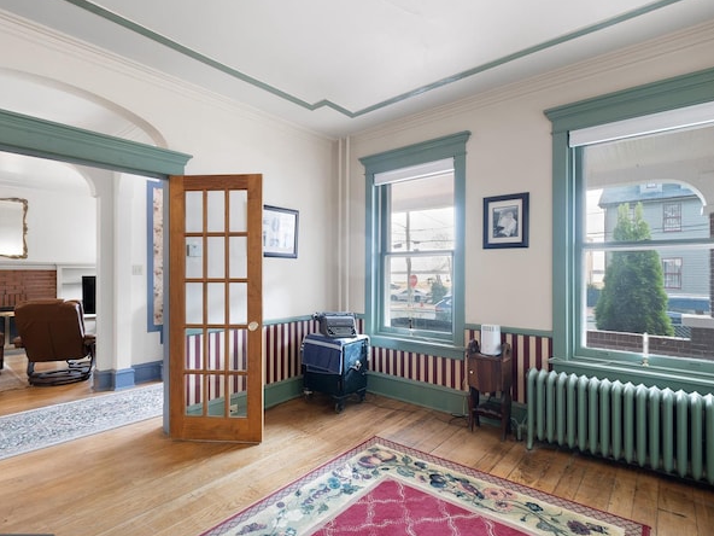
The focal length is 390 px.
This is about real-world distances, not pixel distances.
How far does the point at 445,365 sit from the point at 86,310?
6.42 meters

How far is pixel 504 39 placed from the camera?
265 cm

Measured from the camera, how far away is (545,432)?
2896mm

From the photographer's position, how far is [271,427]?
3.28 m

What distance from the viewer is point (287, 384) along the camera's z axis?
4.00 metres

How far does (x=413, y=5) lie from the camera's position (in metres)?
2.30

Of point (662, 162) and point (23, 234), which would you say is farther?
point (23, 234)

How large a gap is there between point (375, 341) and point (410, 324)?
1.40 ft

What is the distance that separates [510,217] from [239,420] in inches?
109

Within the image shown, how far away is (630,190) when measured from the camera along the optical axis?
9.59ft

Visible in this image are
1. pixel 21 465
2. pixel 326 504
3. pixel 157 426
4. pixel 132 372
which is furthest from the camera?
pixel 132 372

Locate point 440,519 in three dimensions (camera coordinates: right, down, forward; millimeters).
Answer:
(451, 1360, 2070)

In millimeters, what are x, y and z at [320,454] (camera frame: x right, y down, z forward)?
(-273, 1369, 2793)

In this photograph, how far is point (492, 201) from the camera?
3411mm

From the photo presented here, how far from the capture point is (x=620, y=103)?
2844mm

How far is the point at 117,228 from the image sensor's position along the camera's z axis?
14.2 feet

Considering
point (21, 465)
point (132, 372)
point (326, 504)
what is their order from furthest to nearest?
1. point (132, 372)
2. point (21, 465)
3. point (326, 504)

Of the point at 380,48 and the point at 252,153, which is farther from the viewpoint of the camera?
the point at 252,153

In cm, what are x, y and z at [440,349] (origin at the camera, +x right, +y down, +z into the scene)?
(80, 78, 369)

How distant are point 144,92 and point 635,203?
3751 mm

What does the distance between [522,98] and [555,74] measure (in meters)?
0.27

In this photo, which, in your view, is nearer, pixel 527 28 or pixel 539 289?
pixel 527 28

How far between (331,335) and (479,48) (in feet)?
8.71
